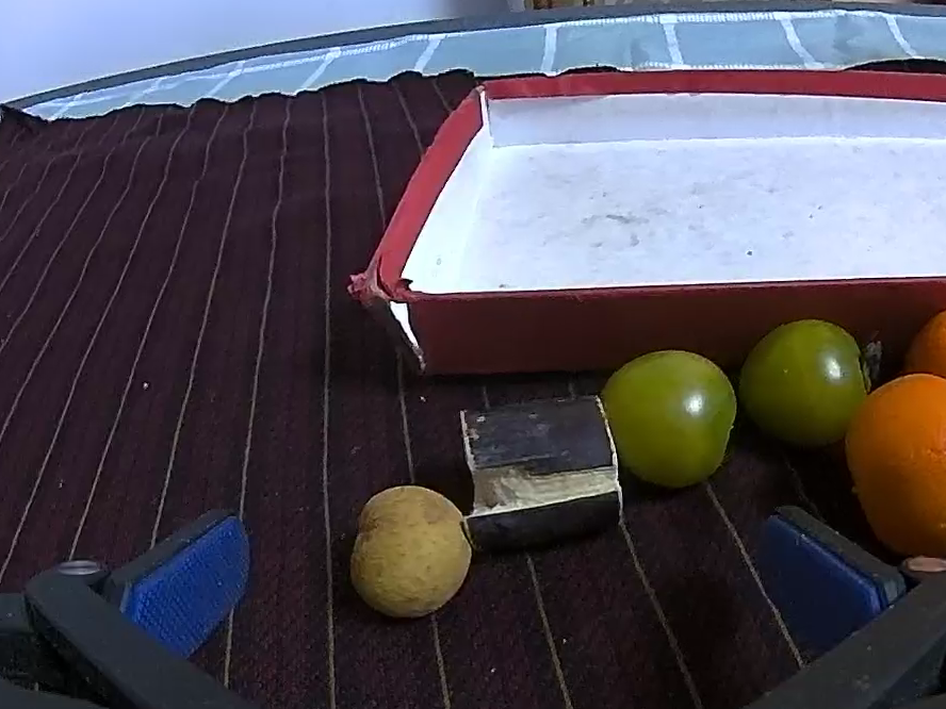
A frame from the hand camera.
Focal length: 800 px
Operator: To be horizontally centred in the wrist-camera photo, does the red tray at (798, 300) need to move right or left? Return JSON.
Robot: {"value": "left"}
Operator: Is a finger opening of 6 cm too small for the tan longan? Return JSON.
Robot: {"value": false}
Operator: To reach the tan longan, which way would the red tray at (798, 300) need to slide across the image, right or left? Return JSON.
Robot: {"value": "left"}
